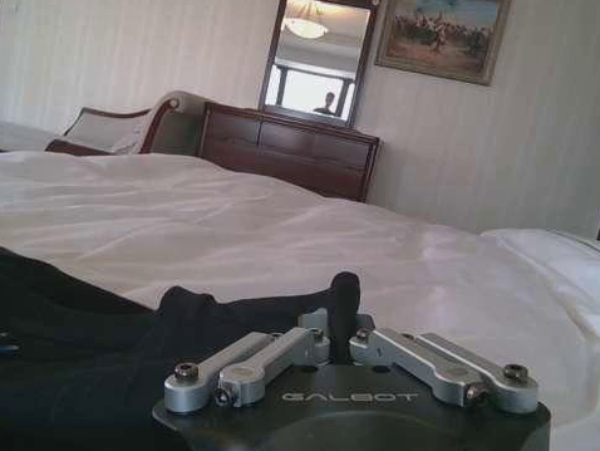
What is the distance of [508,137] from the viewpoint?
3.322 m

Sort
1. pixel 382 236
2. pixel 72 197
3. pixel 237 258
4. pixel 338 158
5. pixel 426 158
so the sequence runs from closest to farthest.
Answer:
pixel 237 258, pixel 72 197, pixel 382 236, pixel 338 158, pixel 426 158

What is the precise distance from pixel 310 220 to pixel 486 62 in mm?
2796

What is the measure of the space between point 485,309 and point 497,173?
2994mm

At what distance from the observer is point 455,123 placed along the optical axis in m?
3.380

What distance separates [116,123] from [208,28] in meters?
1.004

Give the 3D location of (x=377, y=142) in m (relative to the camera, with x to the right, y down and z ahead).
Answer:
(0.479, -0.514, 3.028)

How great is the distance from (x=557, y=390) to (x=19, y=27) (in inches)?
182.06

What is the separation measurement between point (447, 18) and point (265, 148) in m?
1.539

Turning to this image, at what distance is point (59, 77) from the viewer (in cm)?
391.3

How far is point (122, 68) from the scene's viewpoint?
12.471 feet

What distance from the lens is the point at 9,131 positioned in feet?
11.395

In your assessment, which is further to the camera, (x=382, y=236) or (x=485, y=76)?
(x=485, y=76)

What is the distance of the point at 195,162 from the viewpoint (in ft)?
5.243

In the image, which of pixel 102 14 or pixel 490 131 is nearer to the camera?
pixel 490 131

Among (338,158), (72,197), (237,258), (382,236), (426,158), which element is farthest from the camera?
(426,158)

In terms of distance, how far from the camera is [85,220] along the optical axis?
0.655 m

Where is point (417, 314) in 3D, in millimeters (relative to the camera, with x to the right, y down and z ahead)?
(140, 106, 585)

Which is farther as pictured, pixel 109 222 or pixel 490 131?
pixel 490 131

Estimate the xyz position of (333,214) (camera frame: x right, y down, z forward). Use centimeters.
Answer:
(7.8, -2.7, 114.1)

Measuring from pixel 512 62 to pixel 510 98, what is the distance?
243 millimetres

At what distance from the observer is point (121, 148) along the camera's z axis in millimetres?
3182

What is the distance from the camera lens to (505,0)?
3.198m
